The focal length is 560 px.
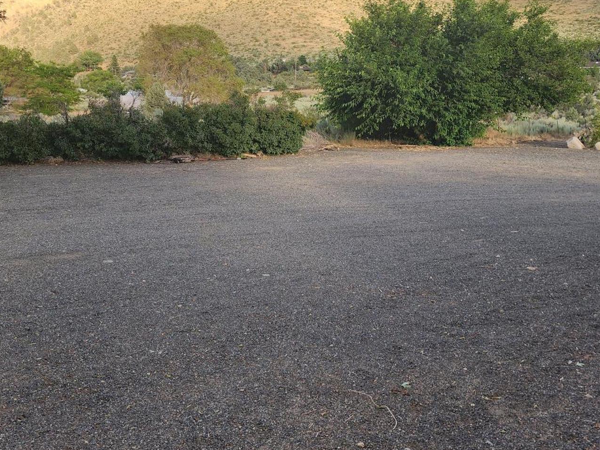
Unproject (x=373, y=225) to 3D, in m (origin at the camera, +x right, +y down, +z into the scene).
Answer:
(0.89, -0.01, 6.86)

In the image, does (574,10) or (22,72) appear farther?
(574,10)

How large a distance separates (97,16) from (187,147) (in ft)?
212

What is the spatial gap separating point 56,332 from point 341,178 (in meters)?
7.54

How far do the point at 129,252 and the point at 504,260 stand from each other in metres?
3.68

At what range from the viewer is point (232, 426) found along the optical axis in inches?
108

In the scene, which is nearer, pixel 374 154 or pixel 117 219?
pixel 117 219

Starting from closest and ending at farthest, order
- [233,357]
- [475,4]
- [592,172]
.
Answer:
[233,357] < [592,172] < [475,4]

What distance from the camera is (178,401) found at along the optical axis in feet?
9.68

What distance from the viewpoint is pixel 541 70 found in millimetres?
17558

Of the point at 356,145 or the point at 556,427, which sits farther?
the point at 356,145

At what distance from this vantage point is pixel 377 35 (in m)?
16.4

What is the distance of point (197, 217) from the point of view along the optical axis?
23.7 ft

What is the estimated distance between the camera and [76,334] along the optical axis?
12.1ft

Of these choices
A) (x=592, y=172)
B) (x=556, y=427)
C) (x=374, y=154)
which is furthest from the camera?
(x=374, y=154)

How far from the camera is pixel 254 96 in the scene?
36.0 meters

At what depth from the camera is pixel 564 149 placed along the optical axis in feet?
52.6

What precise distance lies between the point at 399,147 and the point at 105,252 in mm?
11913

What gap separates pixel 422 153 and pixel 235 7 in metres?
52.6

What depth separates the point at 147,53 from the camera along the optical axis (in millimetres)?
37821

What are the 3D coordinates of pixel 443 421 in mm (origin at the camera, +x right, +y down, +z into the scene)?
(694, 948, 2829)

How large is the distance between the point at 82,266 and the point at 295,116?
10423mm

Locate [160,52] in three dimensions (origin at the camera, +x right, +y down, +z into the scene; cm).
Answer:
(-980, -1206, 3756)
